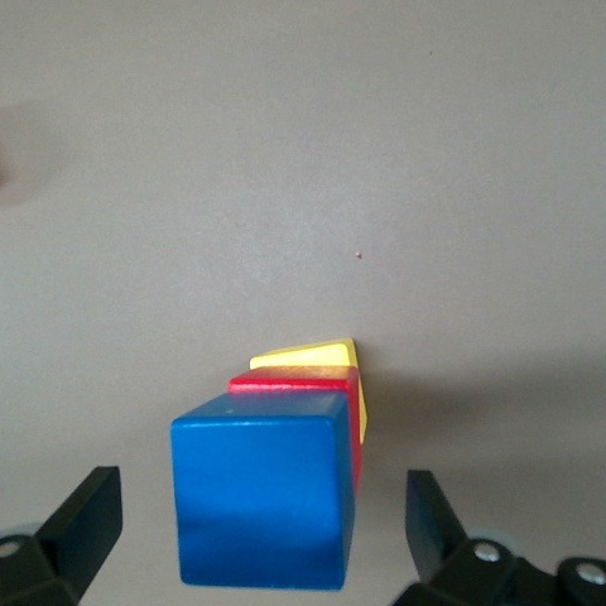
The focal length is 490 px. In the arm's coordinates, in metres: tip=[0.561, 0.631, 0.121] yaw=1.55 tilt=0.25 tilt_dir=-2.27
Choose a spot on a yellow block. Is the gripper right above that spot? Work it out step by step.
Yellow block: pixel (338, 352)
Where the gripper would land: (268, 482)
Gap right in the picture: about 0.012 m
Gap up in the picture: about 0.038 m
Picture right, in the arm's axes = (cos(yaw), sin(yaw)) = (cos(1.55), sin(1.55)) = (0.021, 1.000)
Picture up, in the arm's axes = (-sin(yaw), cos(yaw)) = (-1.000, 0.021)
Move = gap right * picture right + gap up * picture up = 0.012 * (0.021, 1.000) + 0.038 * (-1.000, 0.021) = (-0.038, 0.013) m
Target = tip + move = (0.561, 0.631) + (-0.038, 0.013) = (0.523, 0.644) m
Distance to move = sqrt((-0.038)^2 + 0.013^2) = 0.040 m
Lined up (within 0.02 m)? 0.040 >= 0.02, so no
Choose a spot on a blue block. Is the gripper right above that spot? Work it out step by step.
Blue block: pixel (260, 460)
Where the gripper would land: (268, 482)
Gap right in the picture: about 0.004 m
Gap up in the picture: about 0.015 m
Picture right, in the arm's axes = (cos(yaw), sin(yaw)) = (cos(1.55), sin(1.55)) = (0.021, 1.000)
Picture up, in the arm's axes = (-sin(yaw), cos(yaw)) = (-1.000, 0.021)
Move = gap right * picture right + gap up * picture up = 0.004 * (0.021, 1.000) + 0.015 * (-1.000, 0.021) = (-0.015, 0.004) m
Target = tip + move = (0.561, 0.631) + (-0.015, 0.004) = (0.546, 0.635) m
Distance to move = sqrt((-0.015)^2 + 0.004^2) = 0.016 m
Lined up (within 0.02 m)? 0.016 < 0.02, so yes
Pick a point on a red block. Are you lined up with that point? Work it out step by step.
Red block: pixel (265, 378)
Where the gripper would land: (268, 482)
Gap right in the picture: about -0.011 m
Gap up in the picture: about 0.032 m
Picture right, in the arm's axes = (cos(yaw), sin(yaw)) = (cos(1.55), sin(1.55)) = (0.021, 1.000)
Picture up, in the arm's axes = (-sin(yaw), cos(yaw)) = (-1.000, 0.021)
Move = gap right * picture right + gap up * picture up = -0.011 * (0.021, 1.000) + 0.032 * (-1.000, 0.021) = (-0.032, -0.010) m
Target = tip + move = (0.561, 0.631) + (-0.032, -0.010) = (0.529, 0.621) m
Distance to move = sqrt((-0.032)^2 + (-0.010)^2) = 0.034 m
Lined up (within 0.02 m)? 0.034 >= 0.02, so no
